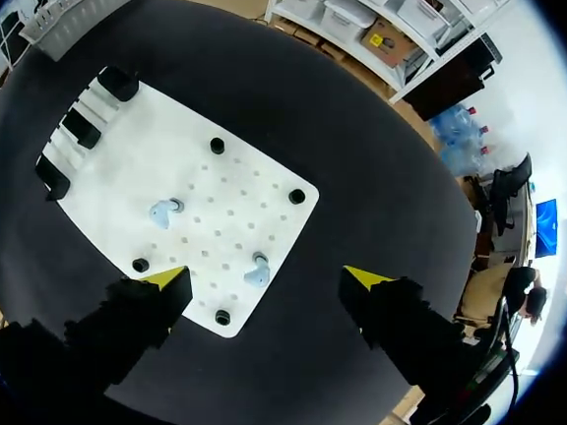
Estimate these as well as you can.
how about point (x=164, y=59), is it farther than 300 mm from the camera no
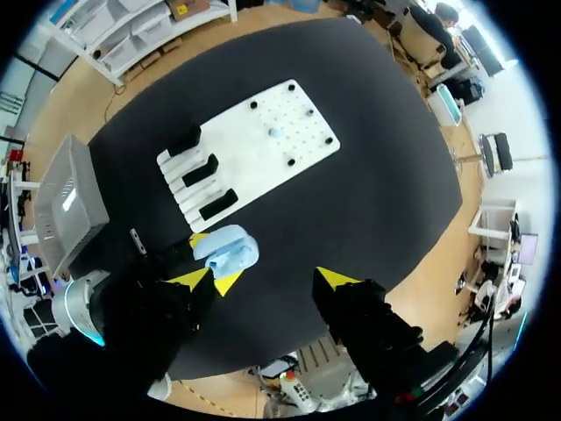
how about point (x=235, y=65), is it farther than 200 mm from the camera yes
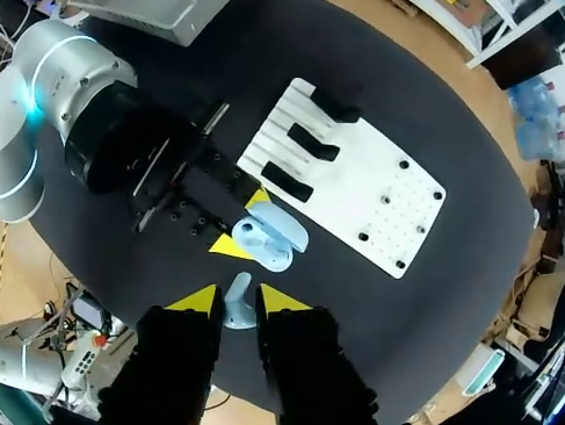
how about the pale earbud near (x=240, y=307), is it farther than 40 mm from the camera yes
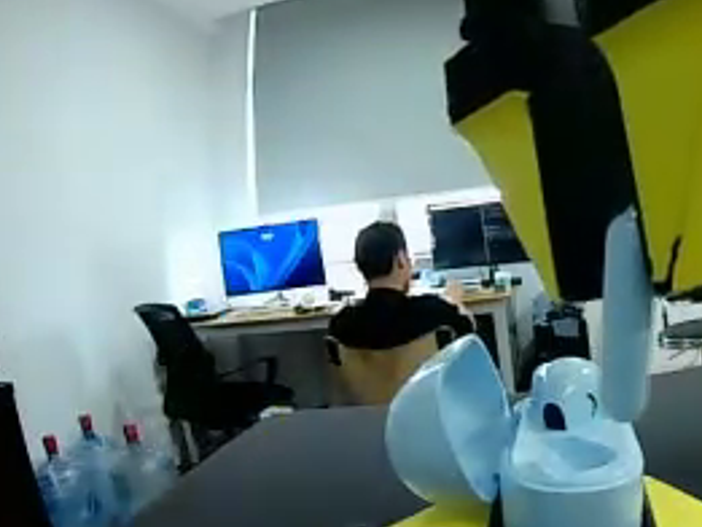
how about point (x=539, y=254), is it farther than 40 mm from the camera yes
